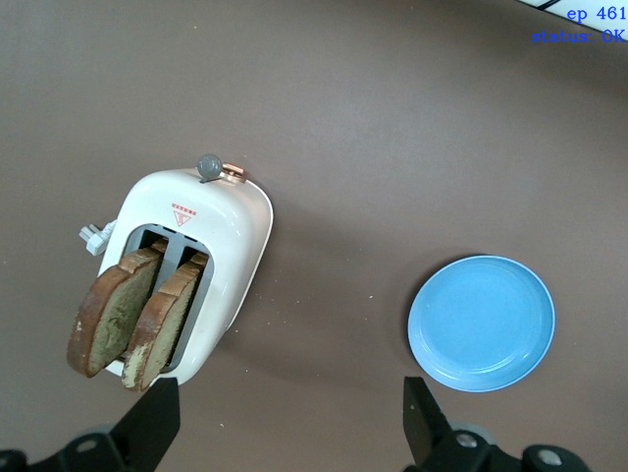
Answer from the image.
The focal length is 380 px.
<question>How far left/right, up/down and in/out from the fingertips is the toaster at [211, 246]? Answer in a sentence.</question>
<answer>The TCP reaches the toaster at [211, 246] after a tool-frame translation of 3.6 in left, 1.5 in up and 7.9 in forward.</answer>
